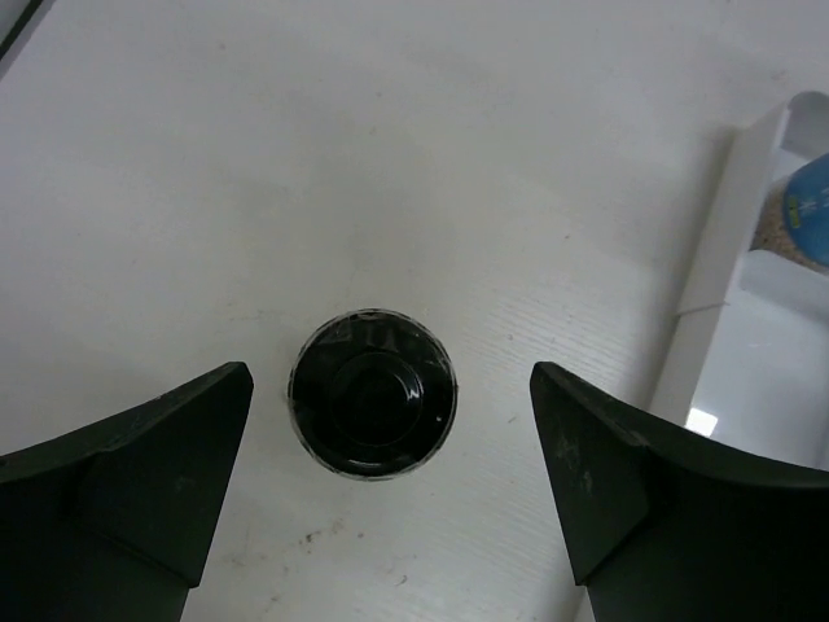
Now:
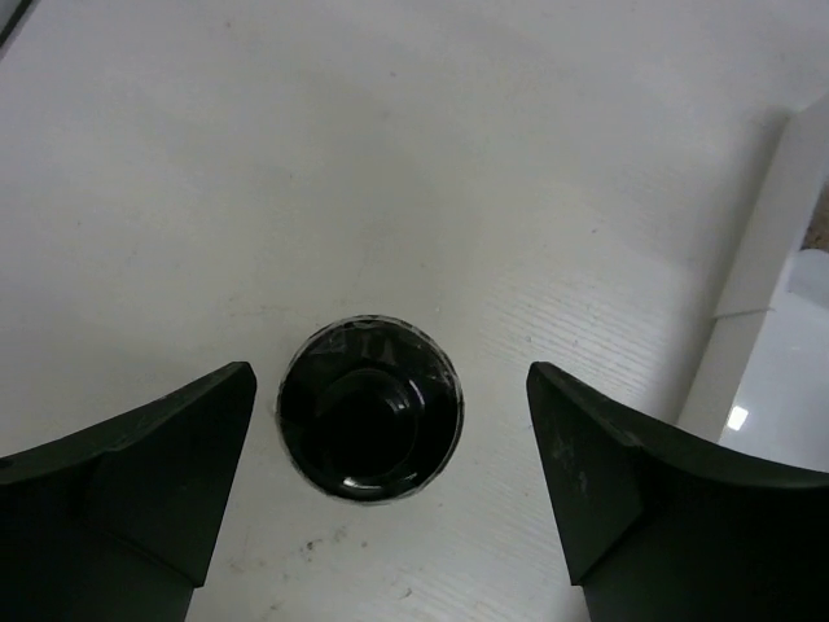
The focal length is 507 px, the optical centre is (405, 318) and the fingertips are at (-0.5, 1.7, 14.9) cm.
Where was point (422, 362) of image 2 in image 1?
[421, 349]
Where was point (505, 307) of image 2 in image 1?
[488, 308]
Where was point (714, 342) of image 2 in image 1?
[678, 337]
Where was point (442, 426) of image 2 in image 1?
[439, 407]
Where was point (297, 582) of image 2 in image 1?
[297, 574]
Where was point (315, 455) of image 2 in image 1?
[325, 436]
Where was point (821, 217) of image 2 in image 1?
[767, 221]
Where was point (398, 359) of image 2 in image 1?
[399, 347]
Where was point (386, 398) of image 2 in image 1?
[395, 374]
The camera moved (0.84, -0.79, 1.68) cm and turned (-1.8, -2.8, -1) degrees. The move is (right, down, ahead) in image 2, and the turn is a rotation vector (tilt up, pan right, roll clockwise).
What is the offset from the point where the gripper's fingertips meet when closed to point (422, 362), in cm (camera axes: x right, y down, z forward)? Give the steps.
Match in image 1: (421, 349)
Lens distortion: small
Without the rotation = (421, 349) rotated by (1.8, 2.8, 1) degrees = (445, 334)
Parallax in y = 334 − 362 = -28 px
Pixels from centre = 334 − 318 = 16 px
Depth = (focal length × move down − pixels from centre × move ahead) ÷ parallax = (507 × (-0.79) − 16 × 1.68) ÷ (-28) = (-400.53 − 26.88) ÷ (-28) = -427.41 ÷ (-28) = 15.3 cm
Right of the camera = (x − centre x) × depth ÷ focal length = (422 − 405) × 15.3 ÷ 507 = 0.5 cm
Down from the camera = (y − centre y) × depth ÷ focal length = (362 − 318) × 15.3 ÷ 507 = 1.3 cm
From the fingertips = (right, down, depth) − fingertips = (0.5, 1.3, 15.3) − (-0.5, 1.7, 14.9) = (1.0, -0.4, 0.4) cm
Would the fingertips close on that exact spot? yes
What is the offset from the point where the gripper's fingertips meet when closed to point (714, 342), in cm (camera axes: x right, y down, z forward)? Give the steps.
Match in image 1: (678, 337)
Lens distortion: small
Without the rotation = (678, 337) rotated by (1.8, 2.8, 1) degrees = (710, 326)
Parallax in y = 326 − 342 = -16 px
Pixels from centre = 326 − 318 = 8 px
Depth = (focal length × move down − pixels from centre × move ahead) ÷ parallax = (507 × (-0.79) − 8 × 1.68) ÷ (-16) = (-400.53 − 13.44) ÷ (-16) = -413.97 ÷ (-16) = 25.9 cm
Right of the camera ≈ 16.0 cm
Down from the camera ≈ 1.3 cm
From the fingertips = (right, down, depth) − fingertips = (16.0, 1.3, 25.9) − (-0.5, 1.7, 14.9) = (16.5, -0.4, 11.0) cm
Would the fingertips close on that exact spot? no
